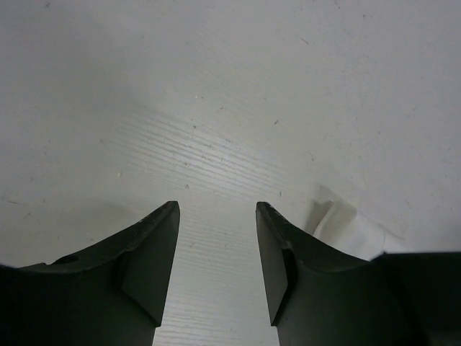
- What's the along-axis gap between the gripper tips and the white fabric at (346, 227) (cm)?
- around 5.0 cm
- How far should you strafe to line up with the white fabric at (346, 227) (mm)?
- 119 mm right
